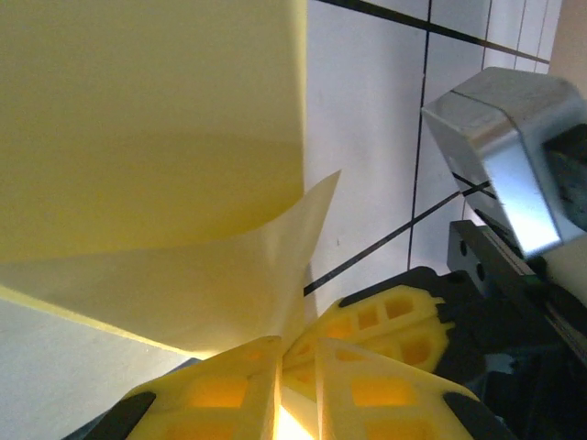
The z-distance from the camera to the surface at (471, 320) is 11 cm.
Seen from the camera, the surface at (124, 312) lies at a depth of 8 cm.
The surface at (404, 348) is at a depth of 11 cm.
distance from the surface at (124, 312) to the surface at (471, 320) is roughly 10 cm
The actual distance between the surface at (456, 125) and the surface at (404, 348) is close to 7 cm.
